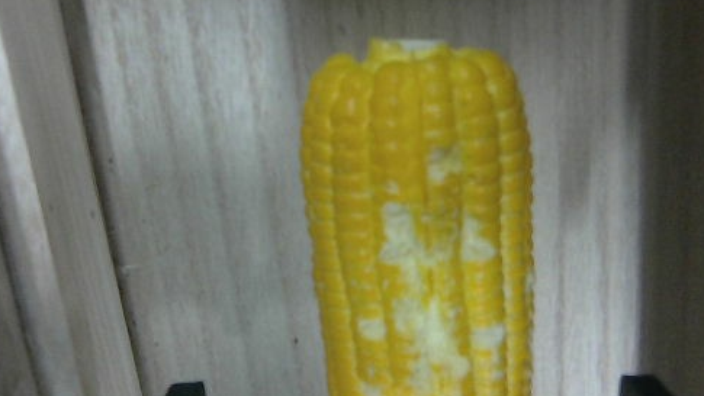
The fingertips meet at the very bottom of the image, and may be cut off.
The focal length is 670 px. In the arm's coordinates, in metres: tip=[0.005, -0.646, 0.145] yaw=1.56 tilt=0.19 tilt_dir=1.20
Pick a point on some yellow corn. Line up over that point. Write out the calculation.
Yellow corn: pixel (417, 163)
Going straight down, the gripper lands at: (407, 393)
Error right in the picture: about -0.007 m
Error up in the picture: about 0.064 m
Picture right, in the arm's axes = (cos(yaw), sin(yaw)) = (cos(1.56), sin(1.56)) = (0.011, 1.000)
Picture up, in the arm's axes = (-sin(yaw), cos(yaw)) = (-1.000, 0.011)
Move = error right * picture right + error up * picture up = -0.007 * (0.011, 1.000) + 0.064 * (-1.000, 0.011) = (-0.064, -0.006) m
Target = tip + move = (0.005, -0.646) + (-0.064, -0.006) = (-0.059, -0.652) m
Length of the move = sqrt((-0.064)^2 + (-0.006)^2) = 0.064 m
Lined up before the move (within 0.02 m)? 0.064 >= 0.02, so no
